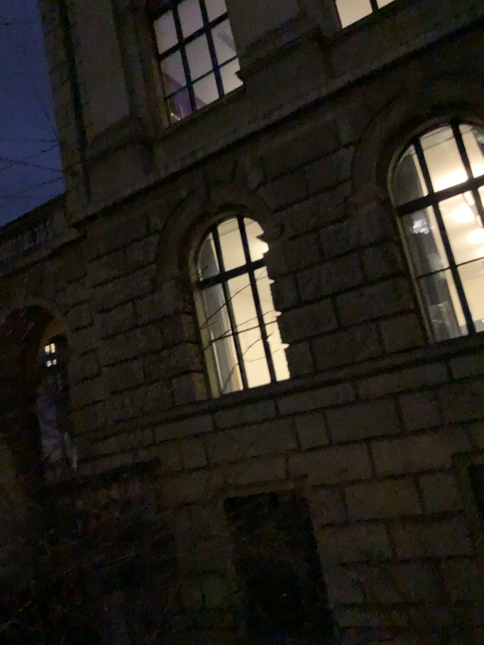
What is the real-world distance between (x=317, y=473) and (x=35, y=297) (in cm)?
86

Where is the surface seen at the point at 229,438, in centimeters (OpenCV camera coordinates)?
(-4, 38, 166)

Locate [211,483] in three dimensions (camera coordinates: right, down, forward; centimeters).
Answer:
(-8, 48, 153)

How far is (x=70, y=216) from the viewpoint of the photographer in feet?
4.15

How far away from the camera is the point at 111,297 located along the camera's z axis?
1.35 metres

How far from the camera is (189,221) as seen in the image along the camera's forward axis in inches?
40.2

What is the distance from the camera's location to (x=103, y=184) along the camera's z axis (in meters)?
1.16

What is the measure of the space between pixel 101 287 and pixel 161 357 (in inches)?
10.2

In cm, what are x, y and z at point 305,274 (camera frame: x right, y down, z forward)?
(13, -8, 107)

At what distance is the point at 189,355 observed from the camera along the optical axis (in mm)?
1210

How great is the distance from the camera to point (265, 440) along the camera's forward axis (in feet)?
4.73

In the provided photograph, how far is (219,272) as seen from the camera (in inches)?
43.3

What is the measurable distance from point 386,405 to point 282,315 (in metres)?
0.31

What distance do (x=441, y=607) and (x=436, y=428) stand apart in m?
1.10

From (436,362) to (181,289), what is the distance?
57cm

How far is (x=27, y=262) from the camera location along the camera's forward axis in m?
1.27

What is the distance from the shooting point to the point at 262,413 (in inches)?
50.2
